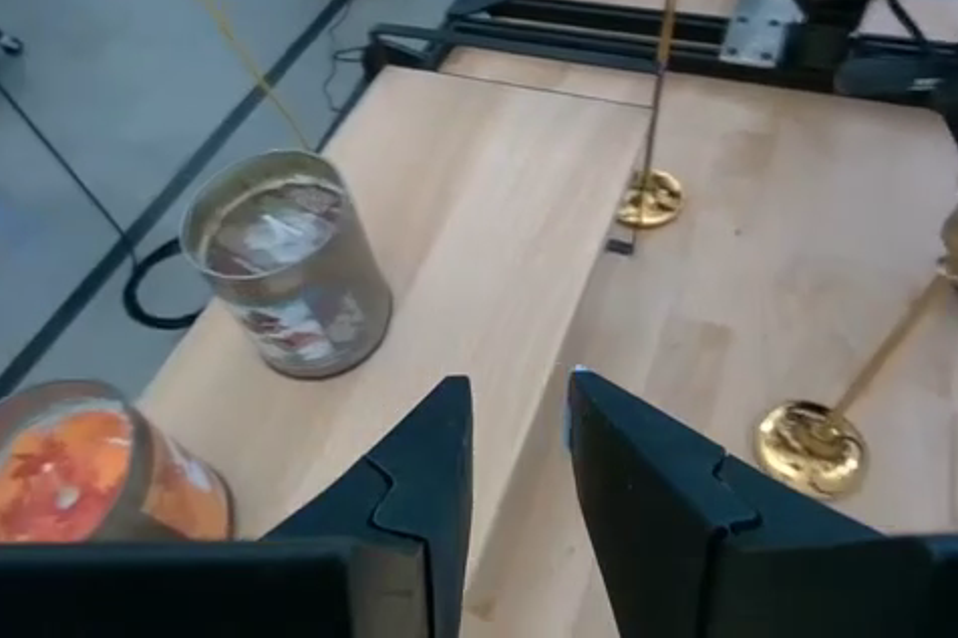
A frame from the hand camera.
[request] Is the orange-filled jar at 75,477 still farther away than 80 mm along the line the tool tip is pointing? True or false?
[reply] True.
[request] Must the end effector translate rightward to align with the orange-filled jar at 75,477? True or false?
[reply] False.
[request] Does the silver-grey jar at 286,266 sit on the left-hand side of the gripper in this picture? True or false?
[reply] True.
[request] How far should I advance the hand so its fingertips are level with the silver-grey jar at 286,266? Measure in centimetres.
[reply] That'd be 15.5 cm.
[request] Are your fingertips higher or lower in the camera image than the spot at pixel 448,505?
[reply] The fingertips are higher in the camera image.
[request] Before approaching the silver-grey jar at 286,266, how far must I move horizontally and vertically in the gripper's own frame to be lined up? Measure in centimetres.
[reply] To center the silver-grey jar at 286,266 on the tool axis, the gripper moves 7.8 cm to the left and 2.9 cm down.
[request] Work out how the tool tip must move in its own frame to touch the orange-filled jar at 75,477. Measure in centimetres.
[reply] The gripper should go 15.3 cm to the left, 9.8 cm down and 10.7 cm forward.
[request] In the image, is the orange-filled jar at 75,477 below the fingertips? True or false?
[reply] True.
